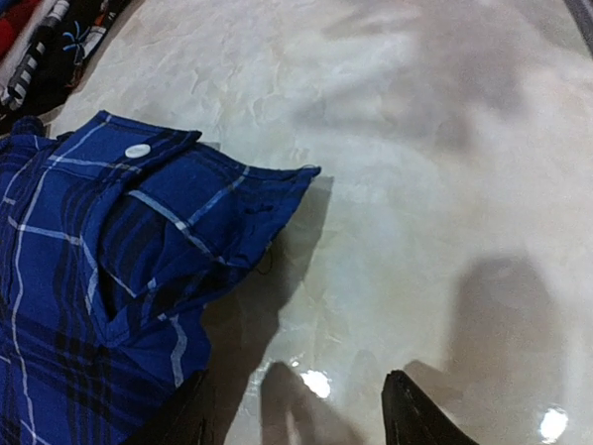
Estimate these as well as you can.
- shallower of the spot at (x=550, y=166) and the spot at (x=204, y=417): spot at (x=204, y=417)
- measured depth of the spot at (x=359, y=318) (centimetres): 12.1
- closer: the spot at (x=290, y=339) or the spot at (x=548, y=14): spot at (x=290, y=339)
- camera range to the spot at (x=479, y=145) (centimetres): 13.2
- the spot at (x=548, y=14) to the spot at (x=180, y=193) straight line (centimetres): 24.6
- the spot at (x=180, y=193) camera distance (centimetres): 12.8
